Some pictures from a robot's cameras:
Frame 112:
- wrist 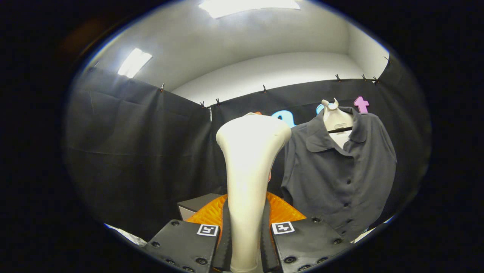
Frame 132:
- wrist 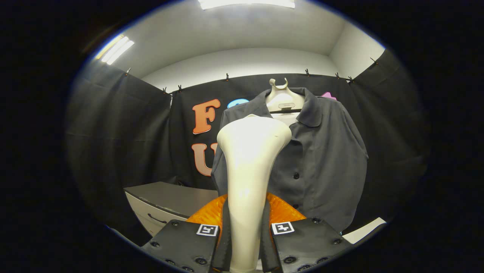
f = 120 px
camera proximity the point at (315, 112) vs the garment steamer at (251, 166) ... garment steamer at (251, 166)
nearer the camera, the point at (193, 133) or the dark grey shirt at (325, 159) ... dark grey shirt at (325, 159)
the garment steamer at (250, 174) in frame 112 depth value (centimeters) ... 10.9
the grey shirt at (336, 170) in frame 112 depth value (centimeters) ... 29.4
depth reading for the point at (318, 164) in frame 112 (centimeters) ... 33.2
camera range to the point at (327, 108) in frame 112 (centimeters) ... 37.8
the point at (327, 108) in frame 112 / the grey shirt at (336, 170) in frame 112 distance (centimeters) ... 26.1
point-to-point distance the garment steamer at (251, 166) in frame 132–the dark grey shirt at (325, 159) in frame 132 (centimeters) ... 25.7
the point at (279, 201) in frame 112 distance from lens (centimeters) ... 10.5
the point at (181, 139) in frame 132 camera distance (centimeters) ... 115.0
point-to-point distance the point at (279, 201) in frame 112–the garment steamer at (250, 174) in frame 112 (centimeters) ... 4.4
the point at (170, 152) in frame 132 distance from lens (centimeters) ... 113.1
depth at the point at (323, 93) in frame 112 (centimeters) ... 89.2
